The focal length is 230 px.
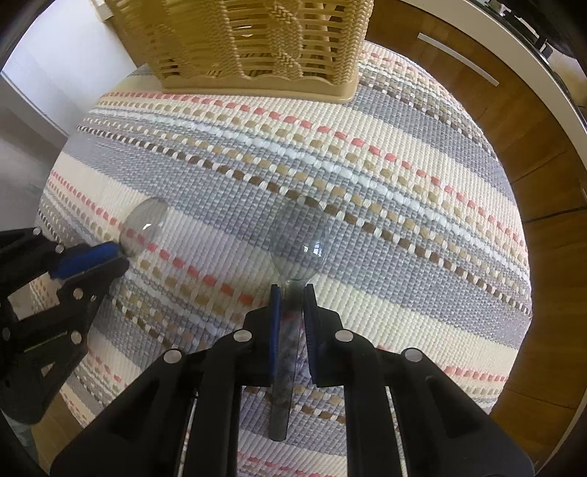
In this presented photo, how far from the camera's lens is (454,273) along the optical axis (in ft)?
0.419

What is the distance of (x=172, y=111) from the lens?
157 millimetres

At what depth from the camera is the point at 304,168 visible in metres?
0.142

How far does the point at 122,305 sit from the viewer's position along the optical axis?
0.428 feet

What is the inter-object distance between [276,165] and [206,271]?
82 millimetres

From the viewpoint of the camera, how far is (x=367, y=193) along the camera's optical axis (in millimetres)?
139

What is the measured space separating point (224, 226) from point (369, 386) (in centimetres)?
11.7

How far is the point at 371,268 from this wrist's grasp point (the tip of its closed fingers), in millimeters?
51

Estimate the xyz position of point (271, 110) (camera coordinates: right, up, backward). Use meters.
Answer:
(-0.016, 0.098, -0.152)

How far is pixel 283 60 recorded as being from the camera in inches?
4.61

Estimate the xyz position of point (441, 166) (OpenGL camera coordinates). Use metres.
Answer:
(0.115, 0.056, -0.141)

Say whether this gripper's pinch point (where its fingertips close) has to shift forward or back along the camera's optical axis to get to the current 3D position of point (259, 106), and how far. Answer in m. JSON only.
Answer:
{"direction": "forward", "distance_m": 0.024}

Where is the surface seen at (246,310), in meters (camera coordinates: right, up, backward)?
(-0.028, -0.043, -0.129)

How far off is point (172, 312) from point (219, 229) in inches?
2.53

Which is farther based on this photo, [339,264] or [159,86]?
[159,86]

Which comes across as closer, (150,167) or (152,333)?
(152,333)

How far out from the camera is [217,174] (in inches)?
5.64

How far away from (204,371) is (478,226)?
0.196 meters

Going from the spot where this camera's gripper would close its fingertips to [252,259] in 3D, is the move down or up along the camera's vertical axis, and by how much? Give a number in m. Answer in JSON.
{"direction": "up", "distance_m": 0.024}

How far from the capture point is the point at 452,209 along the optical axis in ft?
0.443

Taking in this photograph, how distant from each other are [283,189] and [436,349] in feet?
0.502

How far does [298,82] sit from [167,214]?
13.5 cm

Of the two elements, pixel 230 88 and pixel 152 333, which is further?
pixel 230 88

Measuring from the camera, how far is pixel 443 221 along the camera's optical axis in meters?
0.134

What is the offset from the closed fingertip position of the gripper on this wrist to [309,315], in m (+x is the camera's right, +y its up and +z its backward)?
(0.007, 0.002, 0.030)
